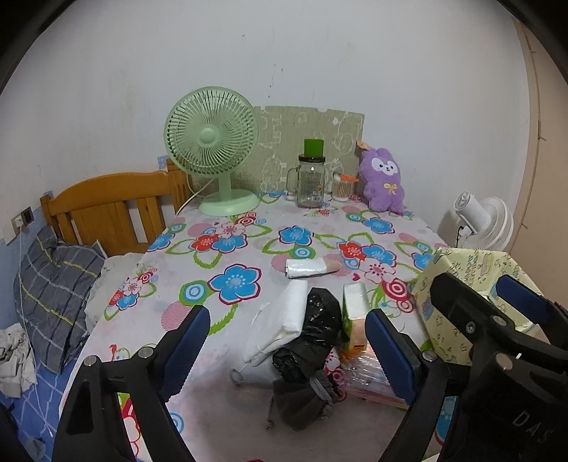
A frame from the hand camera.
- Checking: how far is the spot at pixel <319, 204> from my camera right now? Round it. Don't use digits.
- Fifty-nine centimetres
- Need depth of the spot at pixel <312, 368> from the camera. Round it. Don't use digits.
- Seventeen centimetres
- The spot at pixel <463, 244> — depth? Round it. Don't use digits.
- Sixty-seven centimetres
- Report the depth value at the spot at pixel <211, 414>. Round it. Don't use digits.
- Sixteen centimetres
